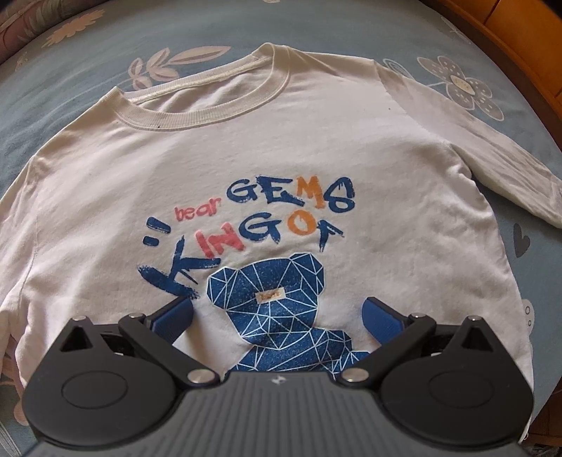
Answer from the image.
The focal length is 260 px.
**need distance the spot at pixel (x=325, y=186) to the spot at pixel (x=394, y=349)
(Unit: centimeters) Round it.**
12 centimeters

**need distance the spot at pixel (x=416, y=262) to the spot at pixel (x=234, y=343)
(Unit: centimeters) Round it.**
13 centimeters

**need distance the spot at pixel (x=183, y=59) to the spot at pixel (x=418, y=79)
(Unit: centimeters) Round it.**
28 centimeters

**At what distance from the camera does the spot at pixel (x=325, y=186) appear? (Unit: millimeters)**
174 millimeters

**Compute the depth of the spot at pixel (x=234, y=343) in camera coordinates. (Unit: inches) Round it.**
5 inches

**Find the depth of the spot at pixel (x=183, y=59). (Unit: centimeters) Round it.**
22 centimeters

